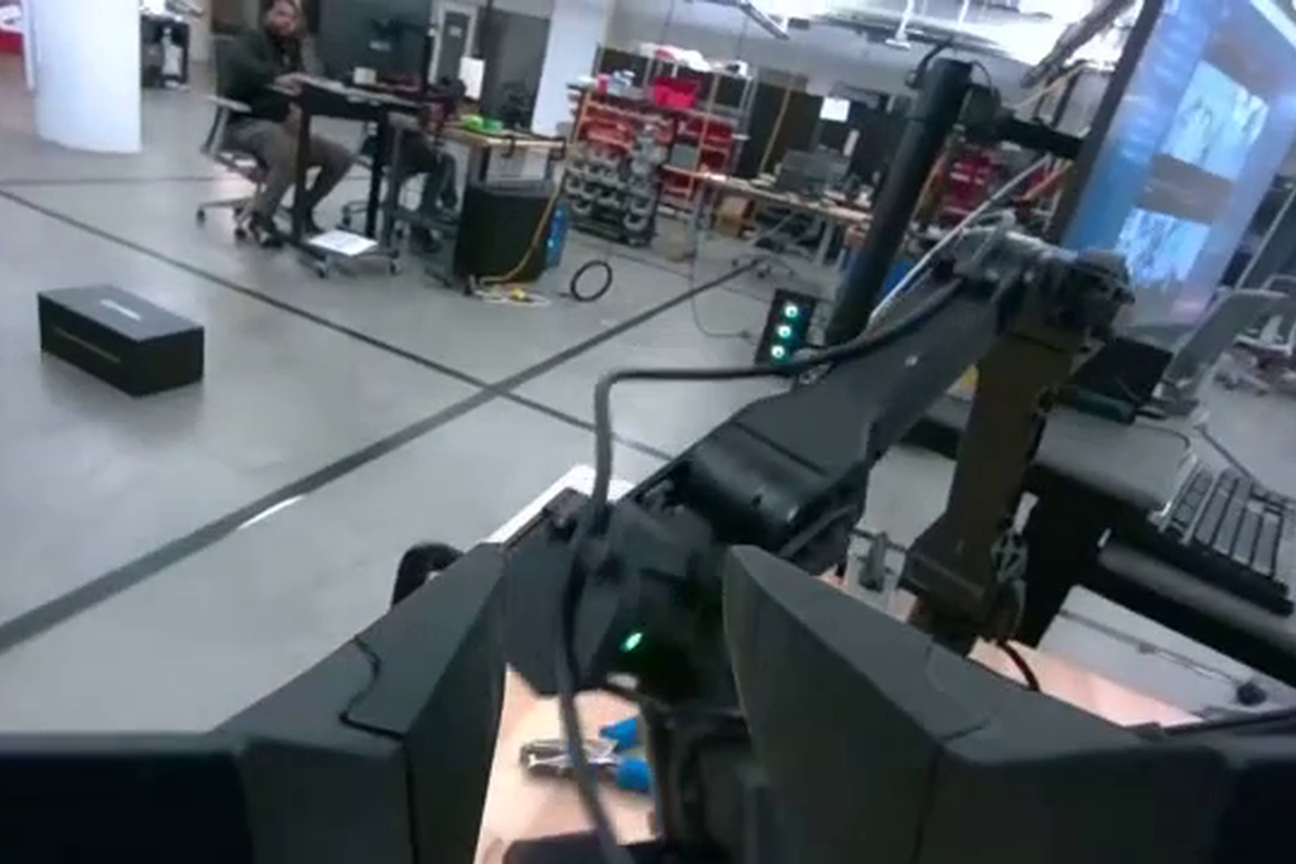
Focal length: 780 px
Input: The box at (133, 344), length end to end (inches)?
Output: I'd say 25.1 in.
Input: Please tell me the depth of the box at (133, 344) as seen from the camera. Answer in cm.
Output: About 263.8 cm.
